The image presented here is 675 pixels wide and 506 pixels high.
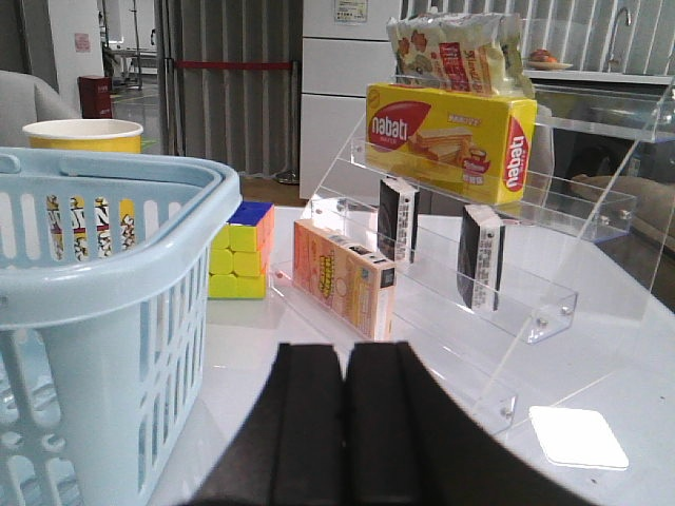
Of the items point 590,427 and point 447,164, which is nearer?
point 590,427

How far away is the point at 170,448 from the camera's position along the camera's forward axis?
1.124 feet

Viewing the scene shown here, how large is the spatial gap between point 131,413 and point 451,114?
0.363 meters

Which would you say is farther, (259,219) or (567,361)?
(259,219)

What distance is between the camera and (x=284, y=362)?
0.104m

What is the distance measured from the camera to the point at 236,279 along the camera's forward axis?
569 millimetres

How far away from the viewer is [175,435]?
1.152 ft

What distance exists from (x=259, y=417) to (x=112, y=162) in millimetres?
355

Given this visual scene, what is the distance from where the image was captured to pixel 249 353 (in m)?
0.483

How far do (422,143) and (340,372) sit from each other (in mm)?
441

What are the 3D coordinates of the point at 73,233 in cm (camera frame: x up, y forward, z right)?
(0.6, 40.7, -20.3)

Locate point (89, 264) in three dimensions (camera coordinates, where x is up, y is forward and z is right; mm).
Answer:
(-9, 206, -96)

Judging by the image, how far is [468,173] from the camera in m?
0.476

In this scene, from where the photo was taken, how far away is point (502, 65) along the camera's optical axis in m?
0.483

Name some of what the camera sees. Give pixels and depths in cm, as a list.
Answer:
- puzzle cube (242, 249): 55.4 cm
- nabati box (449, 143): 48.8 cm
- orange box (344, 275): 51.0 cm

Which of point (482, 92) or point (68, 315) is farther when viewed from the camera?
point (482, 92)

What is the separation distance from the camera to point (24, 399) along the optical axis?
0.233 meters

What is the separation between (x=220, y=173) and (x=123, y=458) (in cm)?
19.3
